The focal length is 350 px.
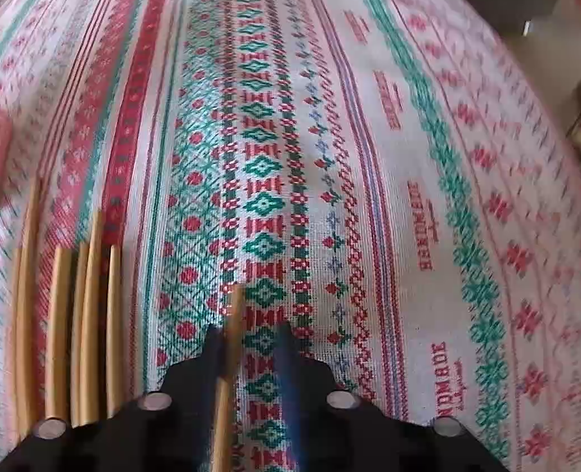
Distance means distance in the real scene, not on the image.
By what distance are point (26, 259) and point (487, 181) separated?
0.226 meters

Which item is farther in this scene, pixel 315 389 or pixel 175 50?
pixel 175 50

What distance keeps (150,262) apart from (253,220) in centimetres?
4.5

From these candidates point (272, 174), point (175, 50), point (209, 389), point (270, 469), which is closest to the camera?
point (209, 389)

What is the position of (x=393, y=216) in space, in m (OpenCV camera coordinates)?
(0.044, -0.008, 0.143)

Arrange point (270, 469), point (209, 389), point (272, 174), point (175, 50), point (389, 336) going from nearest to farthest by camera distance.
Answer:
point (209, 389)
point (270, 469)
point (389, 336)
point (272, 174)
point (175, 50)

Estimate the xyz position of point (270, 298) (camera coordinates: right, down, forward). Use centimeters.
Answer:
(-0.7, 2.3, 12.9)

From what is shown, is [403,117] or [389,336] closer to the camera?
[389,336]

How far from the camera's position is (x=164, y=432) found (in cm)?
6.6

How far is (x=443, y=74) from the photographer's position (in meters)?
0.181

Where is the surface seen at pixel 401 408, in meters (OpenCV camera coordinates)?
(0.043, 0.063, 0.114)

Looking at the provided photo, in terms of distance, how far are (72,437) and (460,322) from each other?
139 millimetres

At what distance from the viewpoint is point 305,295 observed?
130 millimetres

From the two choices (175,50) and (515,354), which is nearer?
(515,354)

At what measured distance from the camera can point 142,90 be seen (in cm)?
16.6

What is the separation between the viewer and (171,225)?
13.8 centimetres

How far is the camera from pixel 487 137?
0.165 metres

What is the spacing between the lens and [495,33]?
207mm

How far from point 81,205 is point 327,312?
0.392 ft

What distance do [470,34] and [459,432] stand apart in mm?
256

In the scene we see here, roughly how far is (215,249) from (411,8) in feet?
0.742

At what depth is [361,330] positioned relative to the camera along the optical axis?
126mm

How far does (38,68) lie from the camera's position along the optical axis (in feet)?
0.579
